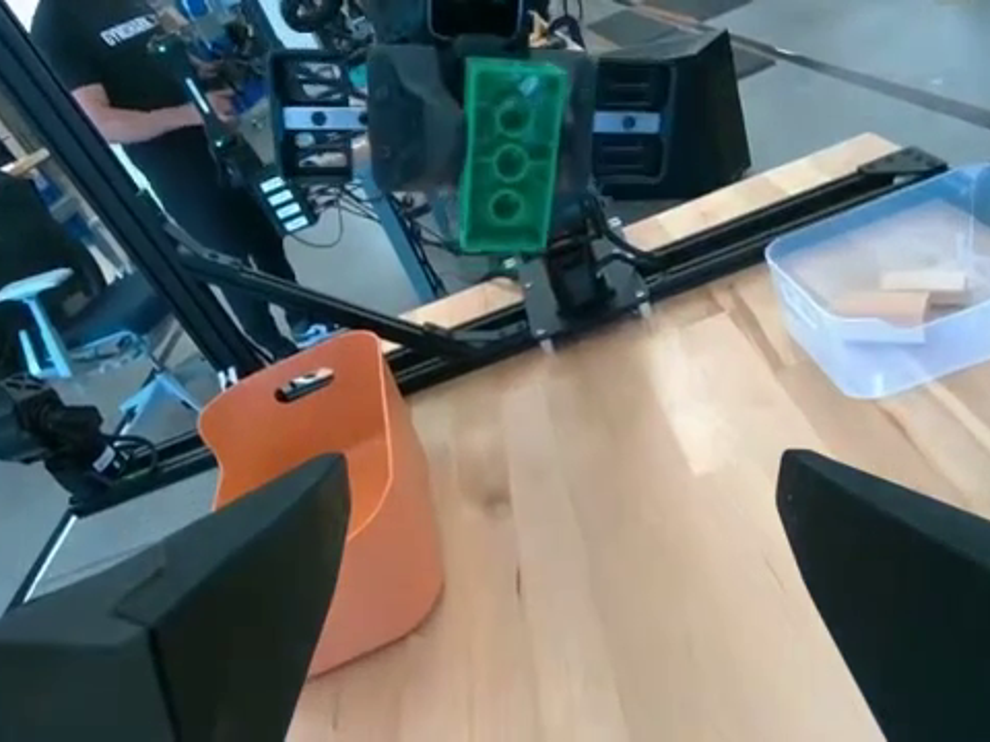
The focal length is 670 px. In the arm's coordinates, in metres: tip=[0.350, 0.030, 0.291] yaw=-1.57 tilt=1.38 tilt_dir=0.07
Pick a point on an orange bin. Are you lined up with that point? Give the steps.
Orange bin: pixel (390, 559)
Where the gripper would land if lowered straight down: below the picture
Error right in the picture ≈ -0.176 m
Error up in the picture ≈ 0.210 m
Picture right, in the arm's axes = (cos(yaw), sin(yaw)) = (cos(-1.57), sin(-1.57)) = (0.001, -1.000)
Picture up, in the arm's axes = (-sin(yaw), cos(yaw)) = (1.000, 0.001)
Move = error right × picture right + error up × picture up = -0.176 × (0.001, -1.000) + 0.210 × (1.000, 0.001) = (0.210, 0.176) m
New position = tip + move = (0.350, 0.030) + (0.210, 0.176) = (0.560, 0.206) m
Length of the move = √(0.210² + 0.176²) = 0.274 m
Lined up (within 0.02 m)? 0.274 ≥ 0.02, so no
